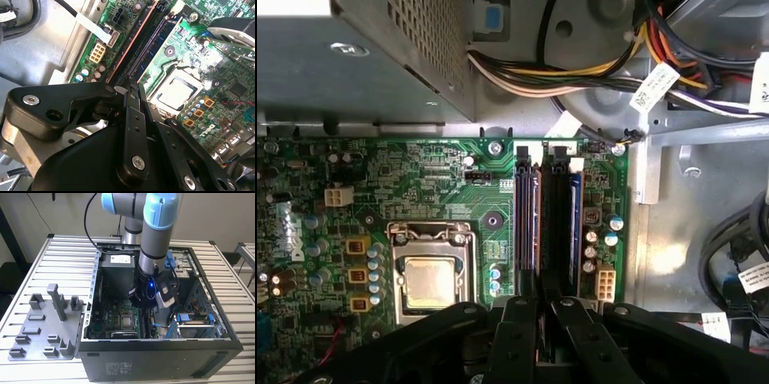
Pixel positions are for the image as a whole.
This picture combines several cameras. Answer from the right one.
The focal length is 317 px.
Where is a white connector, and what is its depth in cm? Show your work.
Location: (605, 280)
Endpoints: (595, 282), (615, 283)
Span in the image = sqrt((615 - 595)^2 + (283 - 282)^2) = 20 px
Physical span: about 1.2 cm
Depth = focal length * physical span / span in the image = 317 * 1.2 / 20 = 19.0 cm
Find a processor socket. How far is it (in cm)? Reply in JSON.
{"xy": [429, 280], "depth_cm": 19.1}
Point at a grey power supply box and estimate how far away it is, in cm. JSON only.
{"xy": [354, 56], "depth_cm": 6.0}
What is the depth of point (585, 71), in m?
0.18
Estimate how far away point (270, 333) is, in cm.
20.0
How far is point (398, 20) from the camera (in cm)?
6.4
